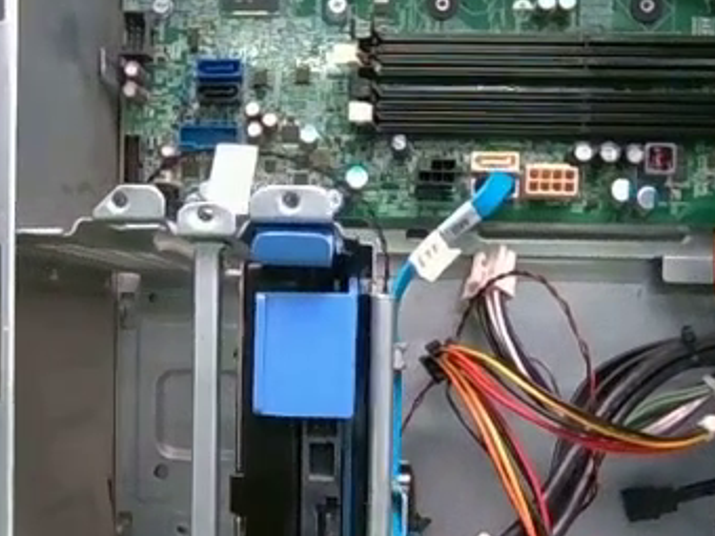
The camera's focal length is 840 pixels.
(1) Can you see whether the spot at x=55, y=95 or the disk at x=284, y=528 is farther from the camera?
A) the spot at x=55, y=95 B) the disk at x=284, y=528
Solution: A) the spot at x=55, y=95
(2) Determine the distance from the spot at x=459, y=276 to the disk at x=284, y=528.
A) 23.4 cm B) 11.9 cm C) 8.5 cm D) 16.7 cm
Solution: D) 16.7 cm
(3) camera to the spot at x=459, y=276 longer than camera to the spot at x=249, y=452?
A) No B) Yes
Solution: B) Yes
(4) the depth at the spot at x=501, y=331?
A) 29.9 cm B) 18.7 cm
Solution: A) 29.9 cm
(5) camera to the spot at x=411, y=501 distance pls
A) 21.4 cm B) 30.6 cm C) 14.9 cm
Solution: B) 30.6 cm
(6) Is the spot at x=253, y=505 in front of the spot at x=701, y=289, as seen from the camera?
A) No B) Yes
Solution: B) Yes
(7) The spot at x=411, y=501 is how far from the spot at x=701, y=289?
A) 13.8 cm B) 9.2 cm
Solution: A) 13.8 cm
